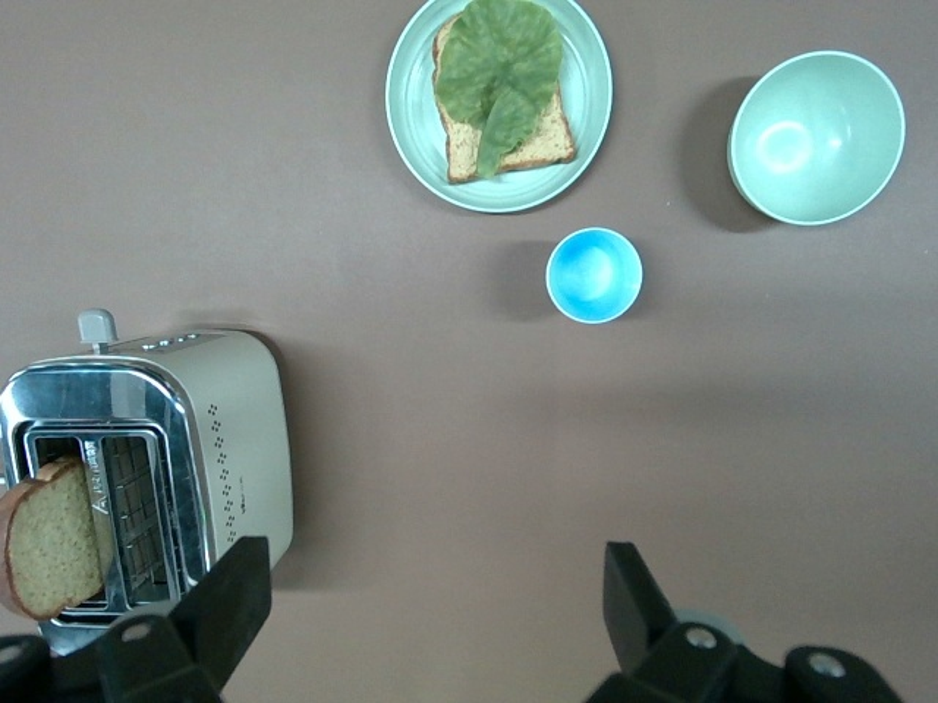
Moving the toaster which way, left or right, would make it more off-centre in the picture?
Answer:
left
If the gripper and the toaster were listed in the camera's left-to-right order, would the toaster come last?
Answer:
no
